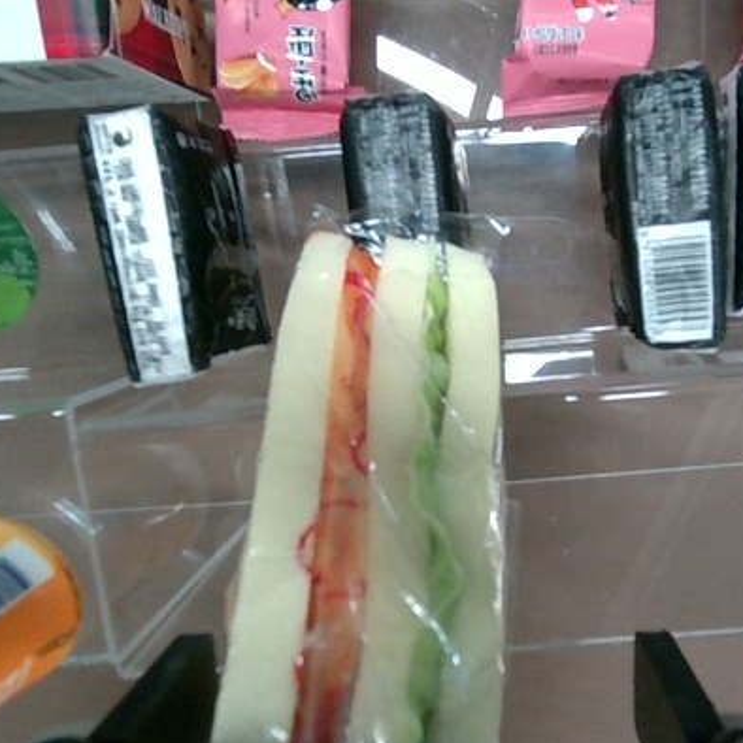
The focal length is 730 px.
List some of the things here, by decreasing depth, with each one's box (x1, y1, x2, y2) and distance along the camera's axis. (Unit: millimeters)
- black snack package: [77, 106, 272, 385]; 194 mm
- black snack package: [339, 92, 468, 245]; 190 mm
- black snack package: [600, 66, 726, 349]; 188 mm

